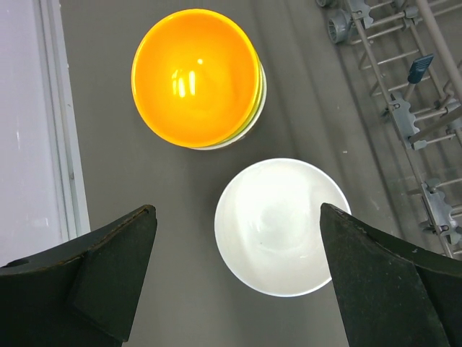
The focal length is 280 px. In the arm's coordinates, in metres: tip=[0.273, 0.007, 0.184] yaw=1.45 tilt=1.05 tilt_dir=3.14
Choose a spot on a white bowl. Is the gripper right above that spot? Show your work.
White bowl: at (268, 209)
Where the gripper would land: (267, 216)
Gap right in the image ≈ 0.002 m
Gap up in the image ≈ 0.007 m
Image right, in the arm's axes = (cos(yaw), sin(yaw)) = (cos(1.45), sin(1.45)) = (0.121, 0.993)
Image up, in the arm's axes = (-sin(yaw), cos(yaw)) = (-0.993, 0.121)
Move = gap right · image right + gap up · image up = 0.002 · (0.121, 0.993) + 0.007 · (-0.993, 0.121) = (-0.007, 0.003) m
Goal = tip + move = (0.273, 0.007) + (-0.007, 0.003) = (0.266, 0.010) m
Length of the move = √((-0.007)² + 0.003²) = 0.008 m
Lined up (within 0.02 m)? 0.008 < 0.02, so yes
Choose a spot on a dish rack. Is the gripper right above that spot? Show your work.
Dish rack: at (377, 34)
Where the gripper would land: (267, 216)
Gap right in the image ≈ 0.123 m
Gap up in the image ≈ 0.194 m
Image right, in the arm's axes = (cos(yaw), sin(yaw)) = (cos(1.45), sin(1.45)) = (0.121, 0.993)
Image up, in the arm's axes = (-sin(yaw), cos(yaw)) = (-0.993, 0.121)
Move = gap right · image right + gap up · image up = 0.123 · (0.121, 0.993) + 0.194 · (-0.993, 0.121) = (-0.178, 0.146) m
Goal = tip + move = (0.273, 0.007) + (-0.178, 0.146) = (0.095, 0.153) m
Length of the move = √((-0.178)² + 0.146²) = 0.230 m
Lined up (within 0.02 m)? 0.230 ≥ 0.02, so no
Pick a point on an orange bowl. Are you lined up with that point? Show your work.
Orange bowl: at (196, 68)
Where the gripper would land: (267, 216)
Gap right in the image ≈ -0.054 m
Gap up in the image ≈ 0.133 m
Image right, in the arm's axes = (cos(yaw), sin(yaw)) = (cos(1.45), sin(1.45)) = (0.121, 0.993)
Image up, in the arm's axes = (-sin(yaw), cos(yaw)) = (-0.993, 0.121)
Move = gap right · image right + gap up · image up = -0.054 · (0.121, 0.993) + 0.133 · (-0.993, 0.121) = (-0.139, -0.038) m
Goal = tip + move = (0.273, 0.007) + (-0.139, -0.038) = (0.134, -0.031) m
Length of the move = √((-0.139)² + (-0.038)²) = 0.144 m
Lined up (within 0.02 m)? 0.144 ≥ 0.02, so no
